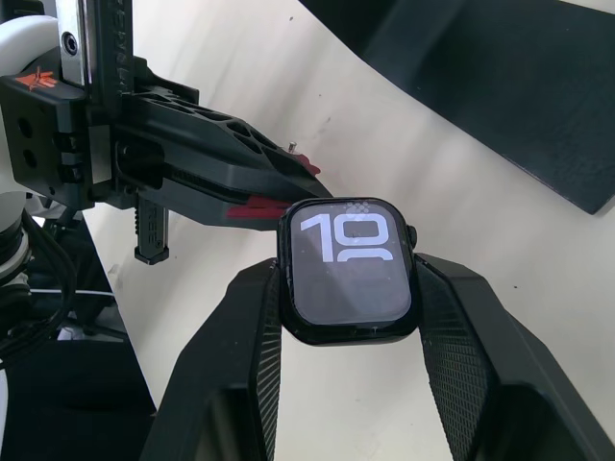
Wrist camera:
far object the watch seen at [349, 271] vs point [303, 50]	Point [303, 50].
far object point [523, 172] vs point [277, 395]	Point [523, 172].
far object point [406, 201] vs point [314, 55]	Point [314, 55].
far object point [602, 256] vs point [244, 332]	Point [602, 256].
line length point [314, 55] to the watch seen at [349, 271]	17.8 cm.
